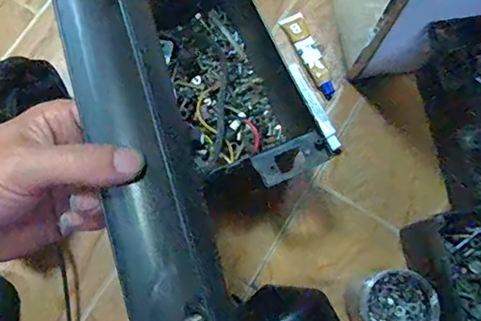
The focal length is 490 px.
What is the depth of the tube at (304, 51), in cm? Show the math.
Opposite edges: (287, 17), (333, 97)
Real span ≈ 12.4 cm
Span in the image = √((333 − 287)² + (97 − 17)²) = 92 px
Distance = focal length × real span ÷ span in the image = 490 × 12.4 ÷ 92 = 66.0 cm
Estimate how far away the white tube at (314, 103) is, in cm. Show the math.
Opposite edges: (291, 63), (339, 153)
Real span ≈ 13.2 cm
Span in the image = √((339 − 291)² + (153 − 63)²) = 102 px
Distance = focal length × real span ÷ span in the image = 490 × 13.2 ÷ 102 = 63.4 cm
